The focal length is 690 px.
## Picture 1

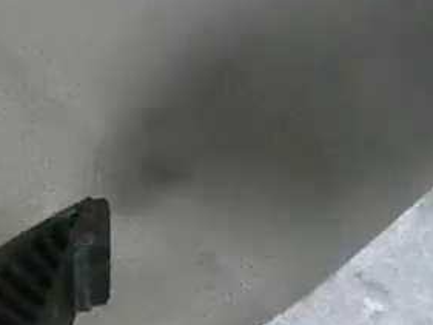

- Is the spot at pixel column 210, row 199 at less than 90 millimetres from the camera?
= No
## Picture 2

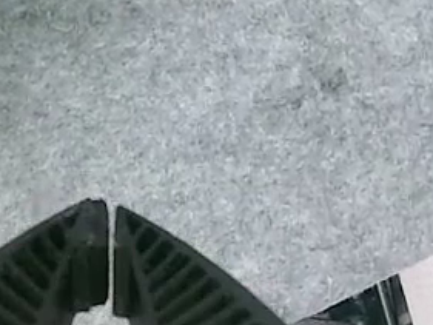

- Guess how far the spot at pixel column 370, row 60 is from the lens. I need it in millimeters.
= 321
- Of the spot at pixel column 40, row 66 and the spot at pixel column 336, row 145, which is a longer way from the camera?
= spot at pixel column 336, row 145
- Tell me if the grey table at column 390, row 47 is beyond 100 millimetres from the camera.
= Yes
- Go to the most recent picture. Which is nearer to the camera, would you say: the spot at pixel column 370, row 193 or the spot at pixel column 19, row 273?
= spot at pixel column 19, row 273
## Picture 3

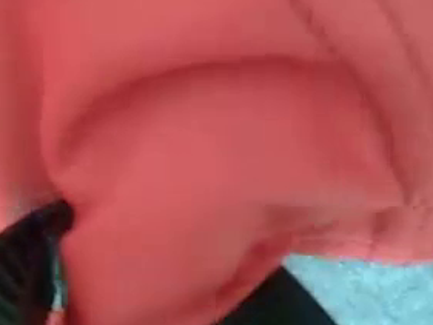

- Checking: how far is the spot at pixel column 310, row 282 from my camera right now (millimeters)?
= 127
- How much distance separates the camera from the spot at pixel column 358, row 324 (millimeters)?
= 131
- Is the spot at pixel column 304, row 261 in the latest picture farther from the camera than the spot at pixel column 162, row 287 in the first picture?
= No
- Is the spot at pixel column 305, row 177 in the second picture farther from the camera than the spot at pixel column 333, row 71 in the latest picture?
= Yes
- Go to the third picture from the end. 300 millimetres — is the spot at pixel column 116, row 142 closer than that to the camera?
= Yes
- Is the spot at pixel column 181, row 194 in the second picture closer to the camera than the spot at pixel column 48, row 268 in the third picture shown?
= No
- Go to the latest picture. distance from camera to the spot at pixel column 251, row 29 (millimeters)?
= 99
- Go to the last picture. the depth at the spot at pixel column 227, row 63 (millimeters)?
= 100
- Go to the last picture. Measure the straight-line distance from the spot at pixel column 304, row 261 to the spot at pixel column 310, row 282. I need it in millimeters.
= 5
